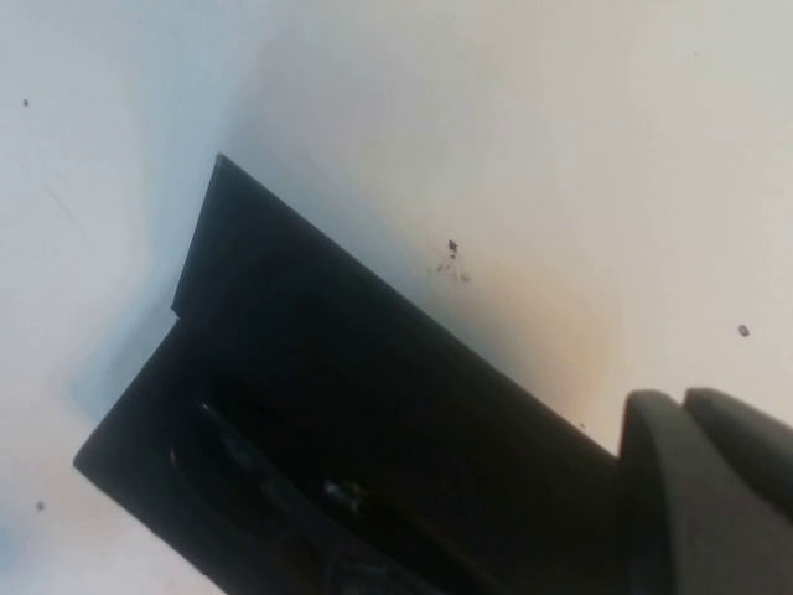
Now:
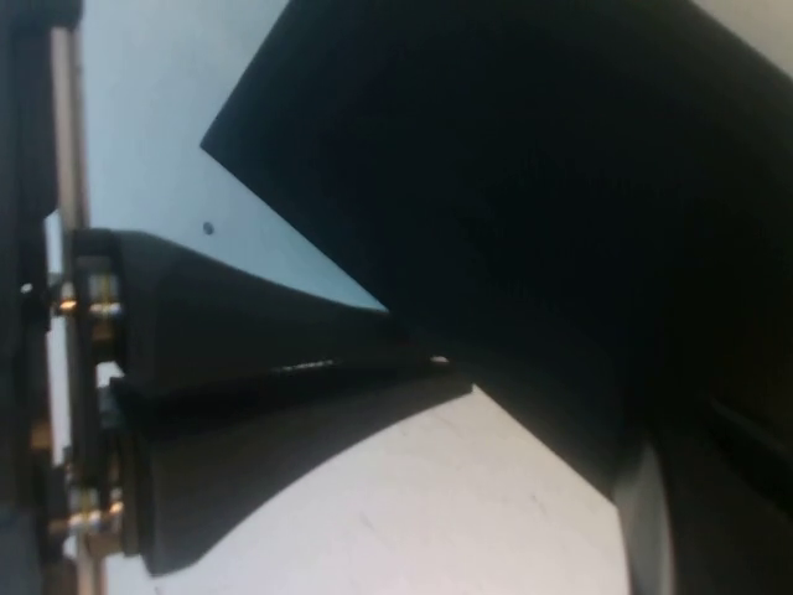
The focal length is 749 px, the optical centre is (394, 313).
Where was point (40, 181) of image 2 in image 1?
out of view
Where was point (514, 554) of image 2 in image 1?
out of view
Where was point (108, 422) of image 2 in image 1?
out of view
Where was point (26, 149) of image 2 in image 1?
out of view
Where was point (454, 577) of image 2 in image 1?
out of view
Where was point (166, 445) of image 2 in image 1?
out of view
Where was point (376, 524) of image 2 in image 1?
out of view
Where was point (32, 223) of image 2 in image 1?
out of view
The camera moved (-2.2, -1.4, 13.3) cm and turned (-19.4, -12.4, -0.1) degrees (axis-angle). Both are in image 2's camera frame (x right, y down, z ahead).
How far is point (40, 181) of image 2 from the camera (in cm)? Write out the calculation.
In image 1: out of view, so can't triangulate
Depth ≈ 12.1 cm
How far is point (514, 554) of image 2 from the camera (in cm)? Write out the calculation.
In image 1: out of view, so can't triangulate
Depth ≈ 19.6 cm
